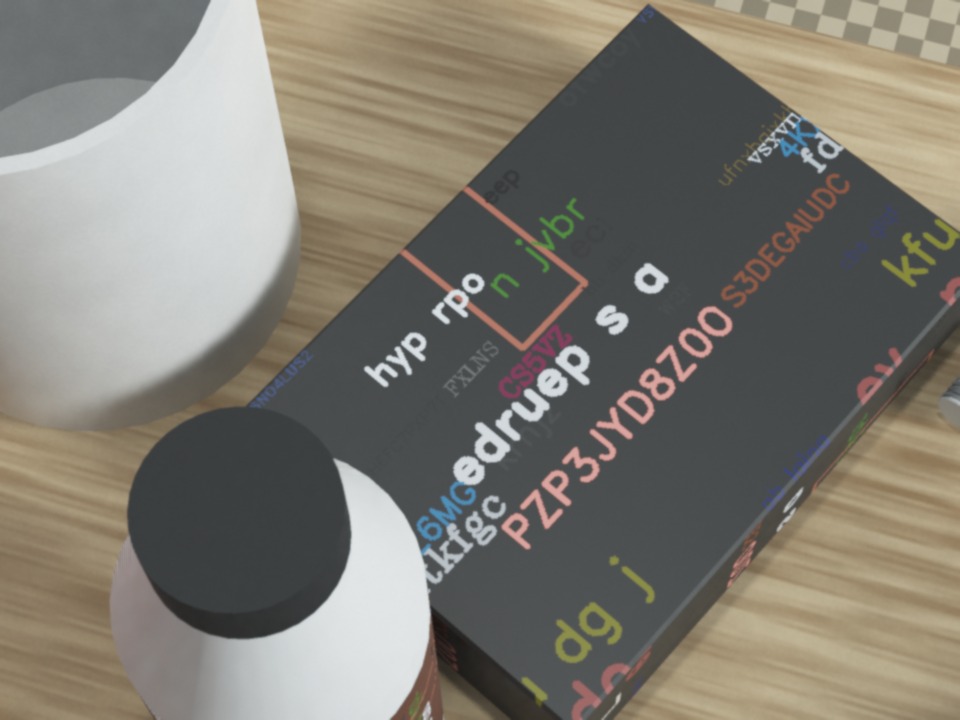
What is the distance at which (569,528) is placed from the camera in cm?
40.2

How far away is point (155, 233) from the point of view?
378 millimetres

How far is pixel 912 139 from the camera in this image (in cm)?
46.8

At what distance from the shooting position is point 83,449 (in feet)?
1.454

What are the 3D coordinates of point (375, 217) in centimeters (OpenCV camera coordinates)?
(-2.3, -3.1, 46.3)

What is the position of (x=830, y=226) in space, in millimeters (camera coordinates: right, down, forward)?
(69, -26, 426)

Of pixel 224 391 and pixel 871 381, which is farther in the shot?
pixel 224 391

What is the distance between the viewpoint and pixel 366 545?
31.6 cm

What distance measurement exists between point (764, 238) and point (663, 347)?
0.103 ft

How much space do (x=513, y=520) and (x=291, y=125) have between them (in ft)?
0.385

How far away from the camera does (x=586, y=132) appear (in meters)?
0.435

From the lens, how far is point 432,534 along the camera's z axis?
40.2 centimetres

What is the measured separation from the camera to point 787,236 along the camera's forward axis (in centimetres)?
42.5

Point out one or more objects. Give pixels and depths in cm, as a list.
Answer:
- bottle (269, 581): 29.0 cm

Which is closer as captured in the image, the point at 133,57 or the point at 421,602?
the point at 421,602

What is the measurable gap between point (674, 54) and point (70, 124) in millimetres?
133

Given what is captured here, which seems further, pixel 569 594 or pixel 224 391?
pixel 224 391
